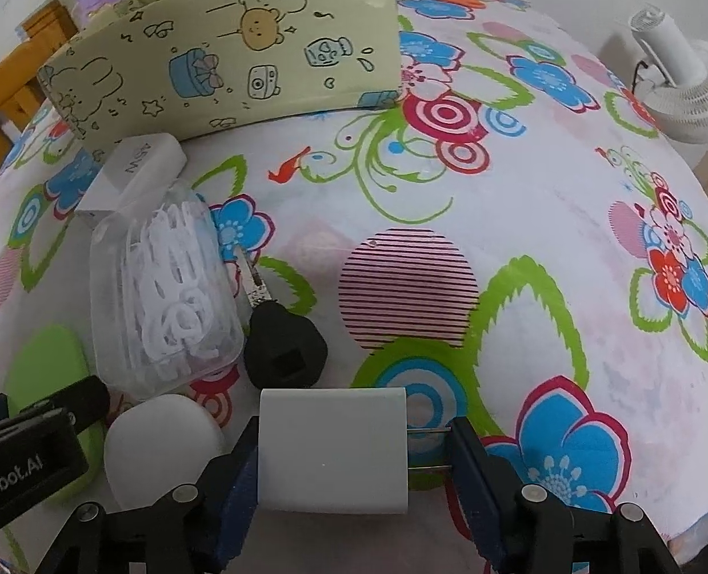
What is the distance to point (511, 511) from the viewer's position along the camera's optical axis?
0.192ft

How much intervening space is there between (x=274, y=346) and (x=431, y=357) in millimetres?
59

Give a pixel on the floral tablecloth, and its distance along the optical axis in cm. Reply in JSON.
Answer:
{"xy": [532, 218], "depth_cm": 15.5}

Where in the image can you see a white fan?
[687, 87]

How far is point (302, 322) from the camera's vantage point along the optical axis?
12.8 cm

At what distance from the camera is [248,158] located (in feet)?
0.587

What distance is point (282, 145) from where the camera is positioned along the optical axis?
0.595 ft

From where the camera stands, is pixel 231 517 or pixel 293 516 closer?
pixel 231 517

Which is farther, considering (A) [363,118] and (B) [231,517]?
(A) [363,118]

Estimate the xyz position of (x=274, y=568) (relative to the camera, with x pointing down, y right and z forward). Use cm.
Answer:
(10.0, -3.0, 9.5)

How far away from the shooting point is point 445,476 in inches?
4.25

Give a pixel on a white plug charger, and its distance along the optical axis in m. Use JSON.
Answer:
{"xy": [333, 452], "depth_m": 0.091}

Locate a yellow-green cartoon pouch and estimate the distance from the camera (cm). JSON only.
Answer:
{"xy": [224, 64], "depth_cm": 14.6}

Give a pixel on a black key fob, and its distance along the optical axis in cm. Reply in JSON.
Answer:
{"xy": [283, 353], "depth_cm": 12.4}

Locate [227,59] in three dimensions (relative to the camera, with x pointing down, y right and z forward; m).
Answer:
(-0.118, -0.063, 0.144)

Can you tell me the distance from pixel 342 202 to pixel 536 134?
134 mm

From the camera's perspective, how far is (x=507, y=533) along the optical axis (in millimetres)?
54

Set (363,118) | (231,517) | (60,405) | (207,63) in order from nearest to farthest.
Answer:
(231,517) → (60,405) → (207,63) → (363,118)

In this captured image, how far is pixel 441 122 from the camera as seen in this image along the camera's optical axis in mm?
187

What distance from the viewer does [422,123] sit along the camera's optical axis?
0.186 metres

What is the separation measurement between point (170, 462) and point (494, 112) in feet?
0.809

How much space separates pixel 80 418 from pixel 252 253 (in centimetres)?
10.2
